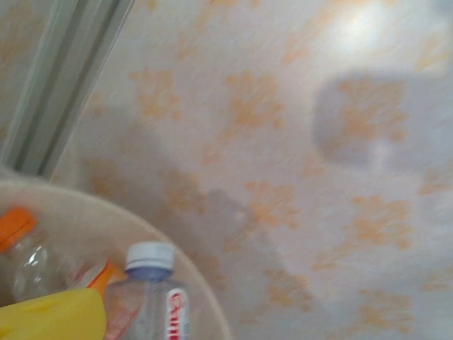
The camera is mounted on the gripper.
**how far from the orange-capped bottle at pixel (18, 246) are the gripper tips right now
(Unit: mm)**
230 millimeters

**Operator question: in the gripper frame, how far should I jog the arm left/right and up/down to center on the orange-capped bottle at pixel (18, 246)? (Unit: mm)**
Left 179 millimeters, down 77 millimeters

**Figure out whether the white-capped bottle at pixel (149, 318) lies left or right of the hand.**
Left

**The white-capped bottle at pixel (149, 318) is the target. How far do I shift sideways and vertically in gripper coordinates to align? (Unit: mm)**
Left 86 millimeters, down 115 millimeters

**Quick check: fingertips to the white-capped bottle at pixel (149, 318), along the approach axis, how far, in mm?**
98 millimeters

